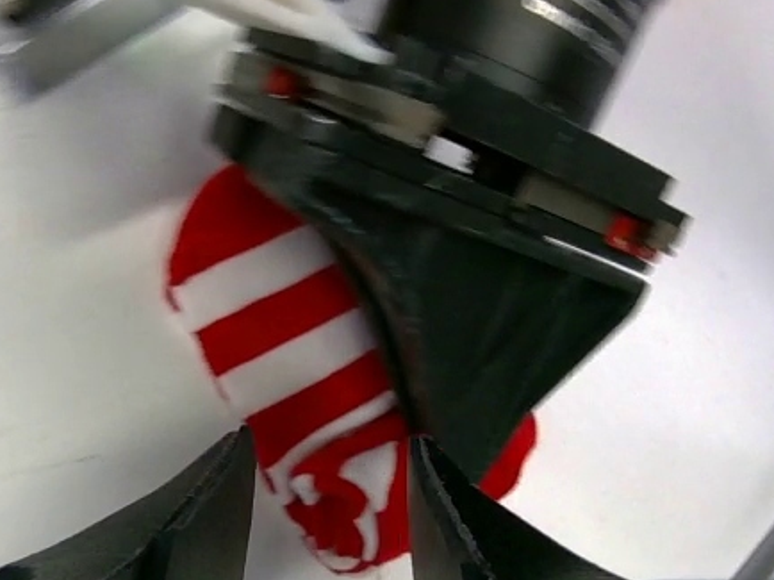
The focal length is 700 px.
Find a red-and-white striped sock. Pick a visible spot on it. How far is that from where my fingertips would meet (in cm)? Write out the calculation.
Where the fingertips would meet: pixel (328, 450), depth ≈ 14.9 cm
Red-and-white striped sock: pixel (261, 291), depth ≈ 21.9 cm
Ahead = object depth − fingertip depth = 21.9 − 14.9 = 7.0 cm
Right of the fingertips ≈ -2.4 cm
Down from the fingertips ≈ -4.1 cm
Distance = √(ahead² + right² + down²) = √(7.0² + (-2.4)² + (-4.1)²) = 8.5 cm
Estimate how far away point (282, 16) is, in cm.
11.4
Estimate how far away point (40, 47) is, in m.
0.111
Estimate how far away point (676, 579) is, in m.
0.299
